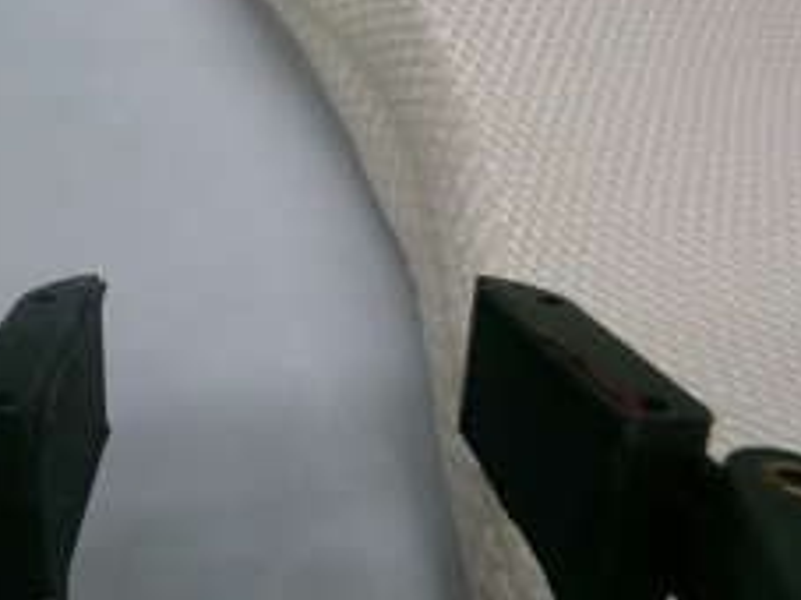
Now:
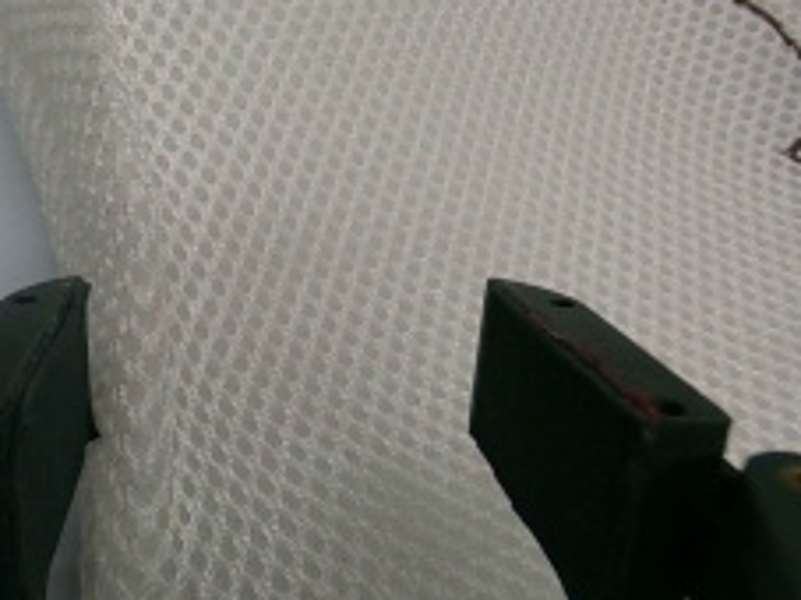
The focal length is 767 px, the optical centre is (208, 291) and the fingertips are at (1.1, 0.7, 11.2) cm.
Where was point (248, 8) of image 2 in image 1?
[521, 23]
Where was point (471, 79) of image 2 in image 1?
[689, 86]
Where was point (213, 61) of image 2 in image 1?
[505, 62]
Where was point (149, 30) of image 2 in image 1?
[457, 36]
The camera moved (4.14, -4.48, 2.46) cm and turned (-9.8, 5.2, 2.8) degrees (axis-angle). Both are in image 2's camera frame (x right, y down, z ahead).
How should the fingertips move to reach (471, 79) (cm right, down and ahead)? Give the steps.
In image 1: (689, 86)
Lens distortion: small
Corrected for the turn = (689, 86) rotated by (9.8, -5.2, -2.8) degrees = (610, -70)
Disparity in y = -70 − 79 = -149 px
Pixels from centre = -70 − 291 = -361 px
Depth = (focal length × move down − pixels from centre × move ahead) ÷ disparity = (767 × (-4.48) − (-361) × 2.46) ÷ (-149) = (-3436.16 − (-888.06)) ÷ (-149) = -2548.1 ÷ (-149) = 17.1 cm
Right of the camera = (x − centre x) × depth ÷ focal length = (471 − 208) × 17.1 ÷ 767 = 5.9 cm
Down from the camera = (y − centre y) × depth ÷ focal length = (79 − 291) × 17.1 ÷ 767 = -4.7 cm
From the fingertips = (right, down, depth) − fingertips = (5.9, -4.7, 17.1) − (1.1, 0.7, 11.2) = (4.8, -5.4, 5.9) cm
Is that point where the fingertips would close? no
